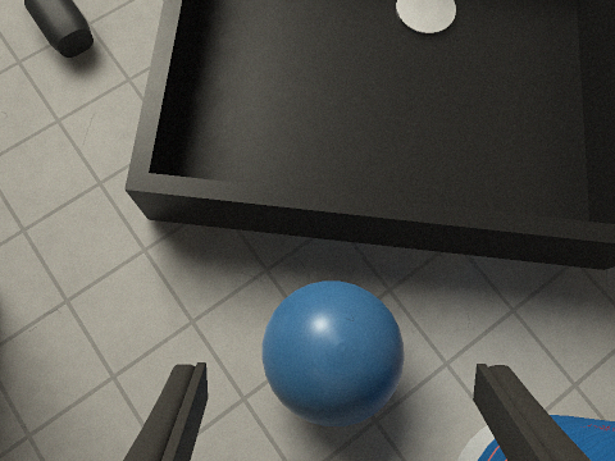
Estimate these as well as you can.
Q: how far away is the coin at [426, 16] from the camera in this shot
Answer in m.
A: It's 0.213m away.
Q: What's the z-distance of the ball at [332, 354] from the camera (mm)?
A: The ball at [332, 354] sits about 137mm away.
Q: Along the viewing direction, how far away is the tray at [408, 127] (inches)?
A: It's roughly 7.9in from the lens.
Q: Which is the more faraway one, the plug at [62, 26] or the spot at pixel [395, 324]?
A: The plug at [62, 26], by depth.
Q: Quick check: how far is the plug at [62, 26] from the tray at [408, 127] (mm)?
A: Estimated: 136mm.
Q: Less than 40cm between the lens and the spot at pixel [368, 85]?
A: Yes.
